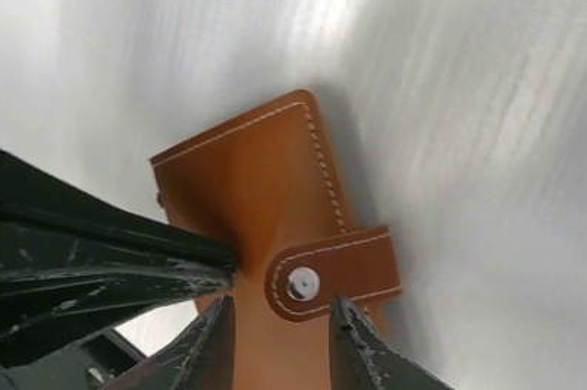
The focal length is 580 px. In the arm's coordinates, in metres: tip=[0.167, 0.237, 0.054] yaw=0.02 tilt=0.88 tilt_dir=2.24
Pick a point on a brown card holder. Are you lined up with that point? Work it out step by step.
Brown card holder: at (256, 185)
Going straight down, the gripper lands at: (337, 283)
Gap right in the picture ≈ -0.031 m
Gap up in the picture ≈ 0.027 m
Picture right, in the arm's axes = (cos(yaw), sin(yaw)) = (cos(0.02), sin(0.02)) = (1.000, 0.020)
Picture up, in the arm's axes = (-sin(yaw), cos(yaw)) = (-0.020, 1.000)
Move = gap right × picture right + gap up × picture up = -0.031 × (1.000, 0.020) + 0.027 × (-0.020, 1.000) = (-0.032, 0.026) m
Goal = tip + move = (0.167, 0.237) + (-0.032, 0.026) = (0.135, 0.263) m
Length of the move = √((-0.032)² + 0.026²) = 0.041 m
Lined up (within 0.02 m)? 0.041 ≥ 0.02, so no
